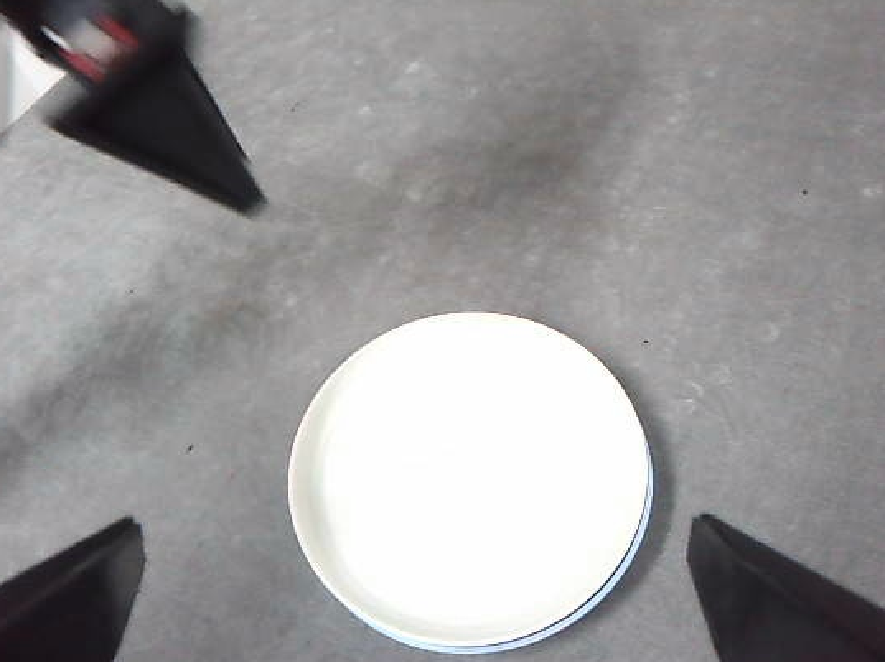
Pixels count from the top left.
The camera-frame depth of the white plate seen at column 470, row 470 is 0.445 m.
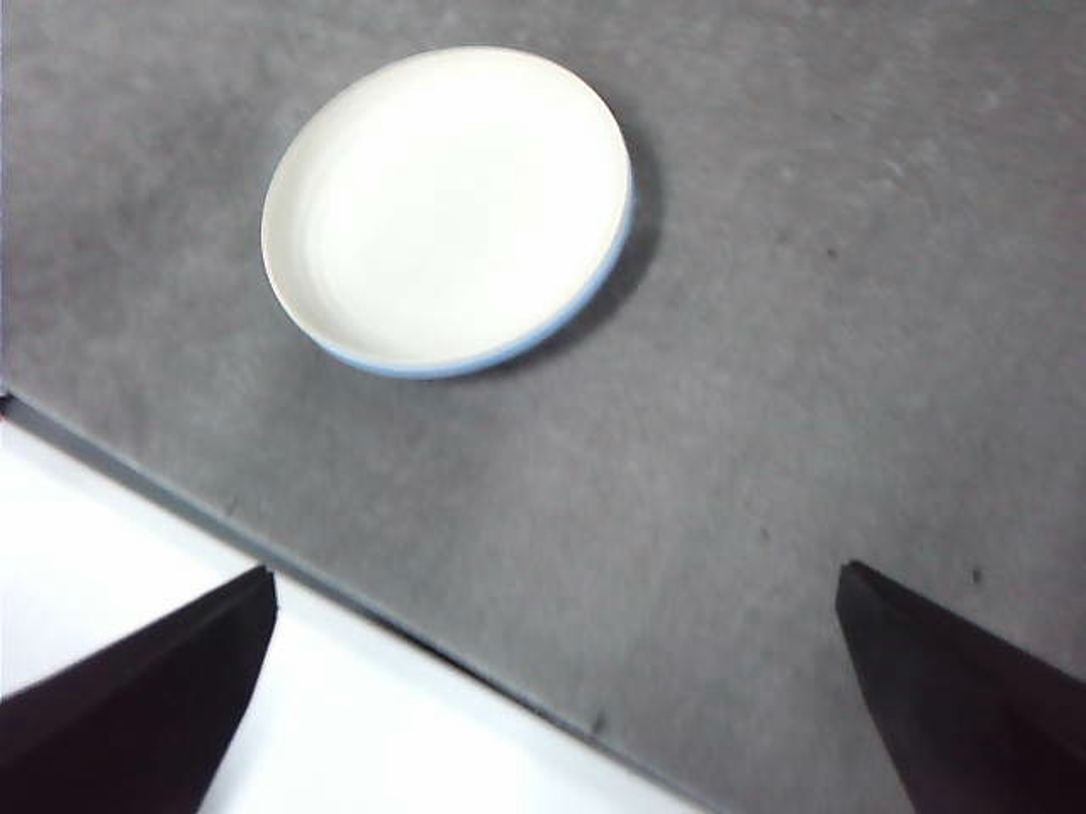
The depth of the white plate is 0.435 m.
